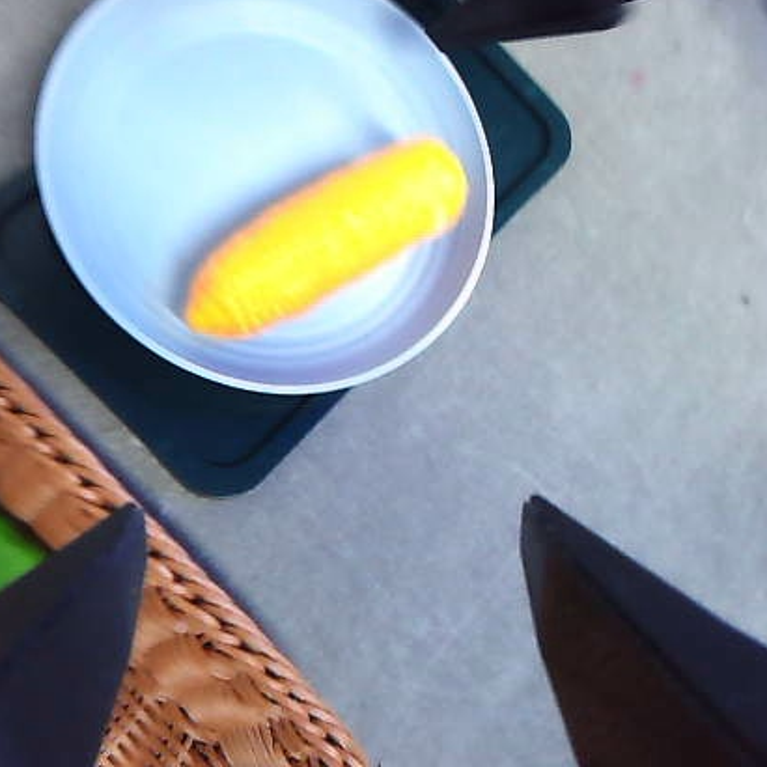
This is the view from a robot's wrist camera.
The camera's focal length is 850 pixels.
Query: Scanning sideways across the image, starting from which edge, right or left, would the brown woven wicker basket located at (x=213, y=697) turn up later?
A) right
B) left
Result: A
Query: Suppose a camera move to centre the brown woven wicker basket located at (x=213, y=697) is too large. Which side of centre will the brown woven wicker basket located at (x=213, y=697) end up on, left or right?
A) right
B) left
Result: A
